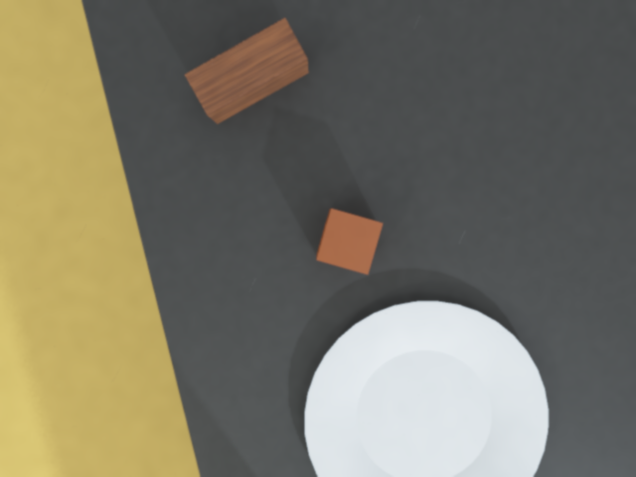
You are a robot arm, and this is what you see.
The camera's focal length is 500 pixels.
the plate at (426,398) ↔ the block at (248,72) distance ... 12.0 inches
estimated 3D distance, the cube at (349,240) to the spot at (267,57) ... 6.0 inches
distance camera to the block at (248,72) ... 14.9 inches
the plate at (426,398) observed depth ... 17.0 inches
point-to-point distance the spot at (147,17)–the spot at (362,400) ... 14.5 inches
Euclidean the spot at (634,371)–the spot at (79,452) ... 46.1 inches
